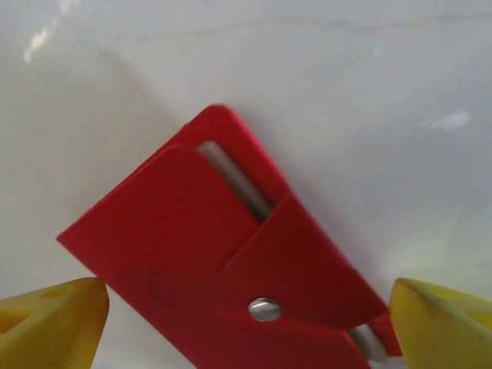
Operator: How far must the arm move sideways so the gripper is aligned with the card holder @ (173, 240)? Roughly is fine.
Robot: 23 millimetres left
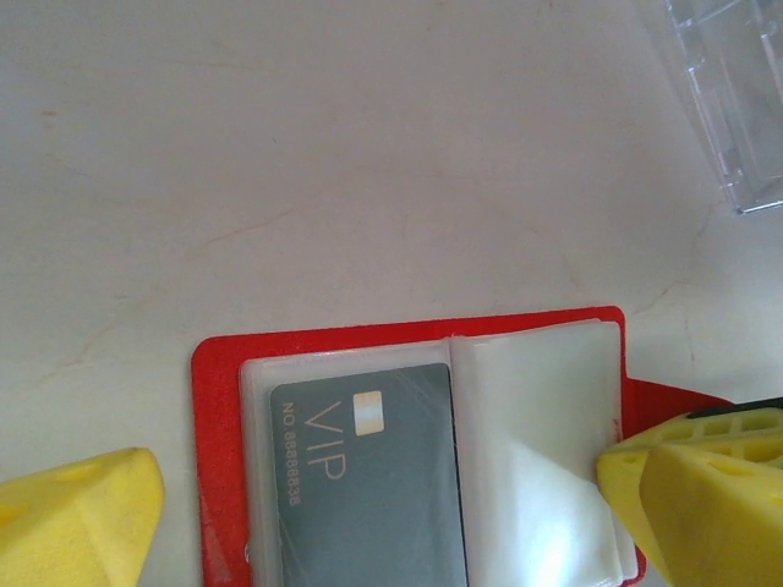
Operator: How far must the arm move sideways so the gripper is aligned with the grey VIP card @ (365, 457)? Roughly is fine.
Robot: 9 millimetres left
